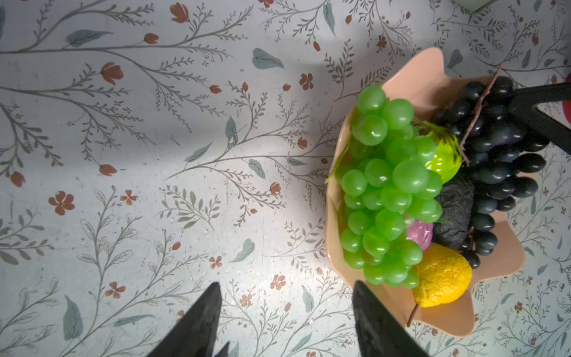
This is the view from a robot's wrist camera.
if the hand moves 100 millimetres straight ahead, does it still fall short of the yellow fruit @ (443, 269)
Answer: No
Using the camera on the wrist, should the hand be nudged up or down to point right at the glossy salmon-pink scalloped bowl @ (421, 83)?
Answer: Up
After going 110 millimetres forward, am I still short of the glossy salmon-pink scalloped bowl?
Answer: Yes
Align with the glossy salmon-pink scalloped bowl: left or right?
Answer: Right
Is it a move to the right to line the TCP up with the yellow fruit @ (443, 269)?
Answer: Yes
